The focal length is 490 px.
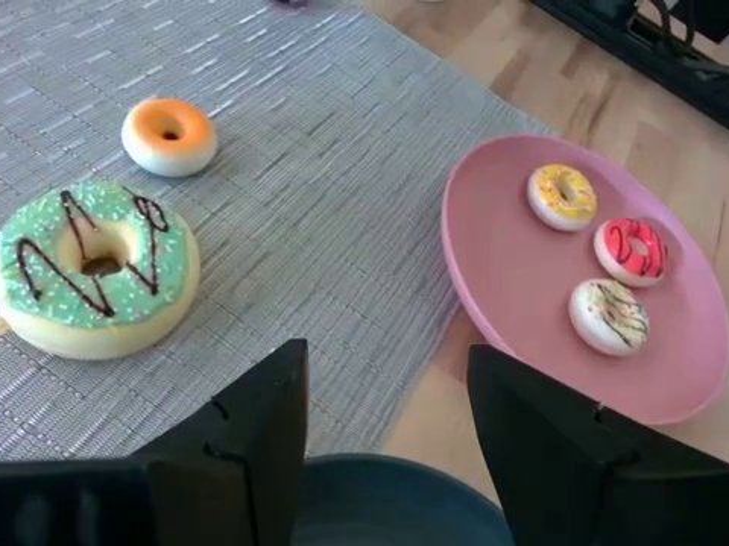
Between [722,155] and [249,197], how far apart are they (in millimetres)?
457

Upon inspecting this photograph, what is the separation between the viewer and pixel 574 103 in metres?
0.44

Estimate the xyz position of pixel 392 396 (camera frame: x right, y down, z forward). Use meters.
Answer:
(0.014, 0.062, 0.244)

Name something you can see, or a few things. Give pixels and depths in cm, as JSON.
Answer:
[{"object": "green donut", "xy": [96, 273], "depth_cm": 21.1}]

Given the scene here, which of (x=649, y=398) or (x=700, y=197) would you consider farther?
(x=700, y=197)

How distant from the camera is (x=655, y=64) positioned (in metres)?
0.50

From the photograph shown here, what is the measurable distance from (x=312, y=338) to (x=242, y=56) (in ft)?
0.69

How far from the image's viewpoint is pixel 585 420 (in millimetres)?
71

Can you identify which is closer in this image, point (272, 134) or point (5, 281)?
point (5, 281)

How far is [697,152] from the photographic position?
0.46m

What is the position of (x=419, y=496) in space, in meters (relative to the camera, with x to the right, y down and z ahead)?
(0.023, 0.094, 0.205)

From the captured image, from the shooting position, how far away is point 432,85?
1.269 feet

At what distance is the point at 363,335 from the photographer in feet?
0.84

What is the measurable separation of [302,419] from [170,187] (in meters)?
0.21

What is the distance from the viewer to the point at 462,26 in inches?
17.65

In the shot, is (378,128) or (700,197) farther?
(700,197)

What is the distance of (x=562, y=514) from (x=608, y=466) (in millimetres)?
15

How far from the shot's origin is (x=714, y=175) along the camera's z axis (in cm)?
45.3
